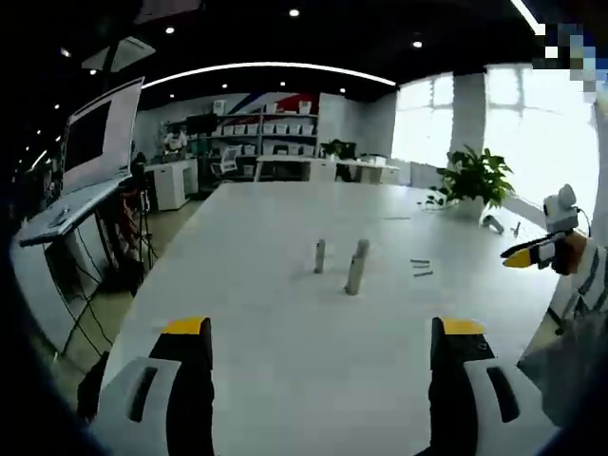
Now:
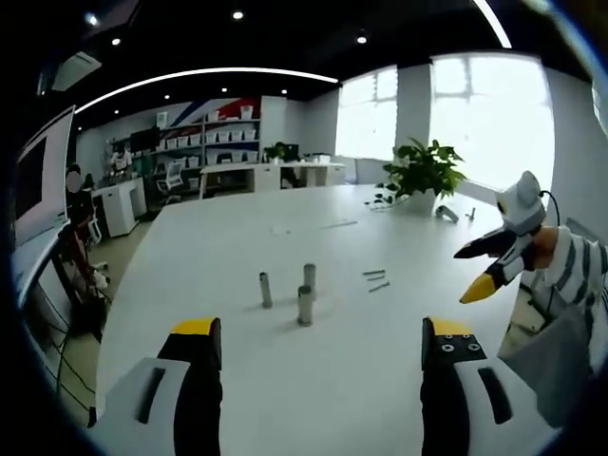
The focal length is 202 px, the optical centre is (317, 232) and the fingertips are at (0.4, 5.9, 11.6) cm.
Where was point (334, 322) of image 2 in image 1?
[379, 297]
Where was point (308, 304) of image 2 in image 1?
[357, 275]
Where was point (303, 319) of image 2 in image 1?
[351, 288]
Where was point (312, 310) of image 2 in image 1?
[360, 283]
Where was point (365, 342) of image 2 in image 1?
[405, 317]
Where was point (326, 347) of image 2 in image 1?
[368, 315]
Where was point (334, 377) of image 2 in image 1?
[372, 343]
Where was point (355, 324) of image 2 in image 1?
[398, 301]
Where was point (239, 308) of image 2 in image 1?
[289, 272]
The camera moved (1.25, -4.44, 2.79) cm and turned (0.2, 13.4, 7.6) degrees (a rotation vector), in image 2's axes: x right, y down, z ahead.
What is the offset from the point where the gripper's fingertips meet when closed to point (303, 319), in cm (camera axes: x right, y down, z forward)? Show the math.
In image 1: (351, 288)
Lens distortion: too large to triangulate
Depth by eye: about 27.7 cm
Right of the camera: about -2.1 cm
Down from the camera: about 12.8 cm
Offset = (right, down, depth) - fingertips = (-2.1, 12.8, 27.7) - (0.4, 5.9, 11.6) = (-2.5, 6.9, 16.1) cm
Between the fingers? no
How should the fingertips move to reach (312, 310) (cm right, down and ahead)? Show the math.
In image 1: (360, 283)
Lens distortion: too large to triangulate
Depth by eye: about 27.5 cm
Right of the camera: about -0.7 cm
Down from the camera: about 11.2 cm
Offset = (right, down, depth) - fingertips = (-0.7, 11.2, 27.5) - (0.4, 5.9, 11.6) = (-1.1, 5.3, 15.9) cm
Between the fingers? no
